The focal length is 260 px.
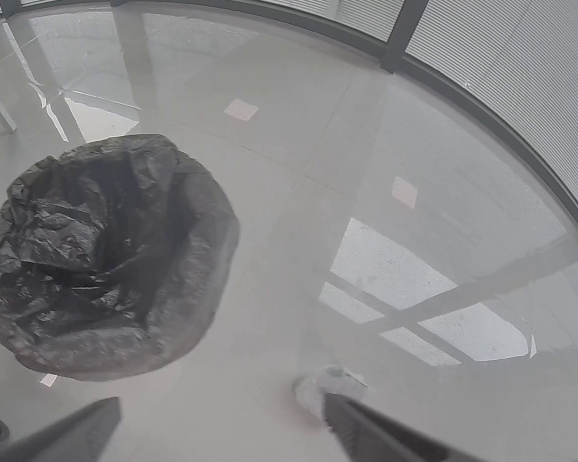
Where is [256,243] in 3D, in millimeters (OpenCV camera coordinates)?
(-60, 23, 473)

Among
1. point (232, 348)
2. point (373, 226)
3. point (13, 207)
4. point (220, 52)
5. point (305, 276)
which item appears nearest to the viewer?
point (13, 207)

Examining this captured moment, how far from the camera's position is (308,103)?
28.96 inches

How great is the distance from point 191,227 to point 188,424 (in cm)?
31.2

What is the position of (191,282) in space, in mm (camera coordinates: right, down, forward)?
(-70, 37, 173)

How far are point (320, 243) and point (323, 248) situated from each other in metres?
0.012

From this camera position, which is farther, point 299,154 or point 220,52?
point 220,52

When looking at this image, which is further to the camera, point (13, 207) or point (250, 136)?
point (250, 136)

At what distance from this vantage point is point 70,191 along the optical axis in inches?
8.15

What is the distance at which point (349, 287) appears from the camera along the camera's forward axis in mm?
482

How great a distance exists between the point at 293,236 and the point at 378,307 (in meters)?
0.211

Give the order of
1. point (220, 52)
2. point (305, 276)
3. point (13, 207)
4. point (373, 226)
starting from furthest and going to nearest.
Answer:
point (220, 52) > point (373, 226) > point (305, 276) > point (13, 207)

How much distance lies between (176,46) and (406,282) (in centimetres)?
103.0

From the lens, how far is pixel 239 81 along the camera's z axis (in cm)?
72.2

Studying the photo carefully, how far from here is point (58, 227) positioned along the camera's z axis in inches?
7.66

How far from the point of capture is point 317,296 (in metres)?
0.455

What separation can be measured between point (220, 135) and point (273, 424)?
1.977 ft

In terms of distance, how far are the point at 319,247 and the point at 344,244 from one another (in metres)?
0.056

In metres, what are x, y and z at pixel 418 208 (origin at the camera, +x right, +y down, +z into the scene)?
(0.324, -0.061, 0.640)

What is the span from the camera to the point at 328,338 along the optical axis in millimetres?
424

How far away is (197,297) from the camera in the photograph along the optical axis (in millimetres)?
170

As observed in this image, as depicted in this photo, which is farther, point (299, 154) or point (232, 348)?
point (299, 154)

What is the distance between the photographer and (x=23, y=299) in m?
0.133
